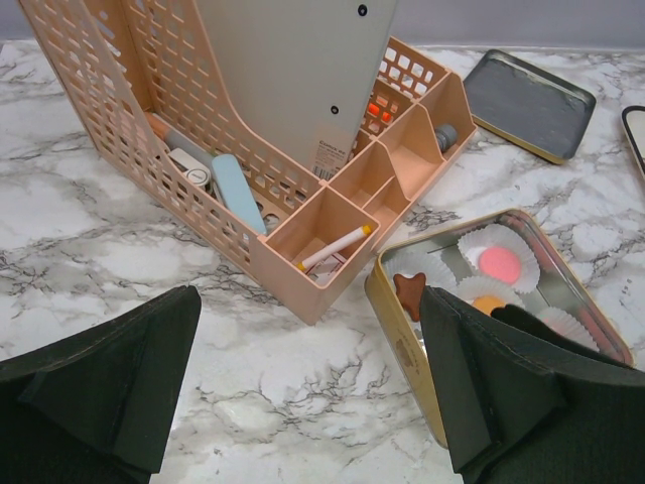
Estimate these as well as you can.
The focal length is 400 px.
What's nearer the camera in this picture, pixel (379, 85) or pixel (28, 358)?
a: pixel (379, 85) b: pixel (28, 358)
b

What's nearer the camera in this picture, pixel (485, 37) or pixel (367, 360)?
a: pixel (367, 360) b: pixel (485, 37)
a

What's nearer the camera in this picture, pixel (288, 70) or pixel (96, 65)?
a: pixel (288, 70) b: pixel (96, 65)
b

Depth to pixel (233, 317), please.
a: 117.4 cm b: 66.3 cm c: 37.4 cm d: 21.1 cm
c

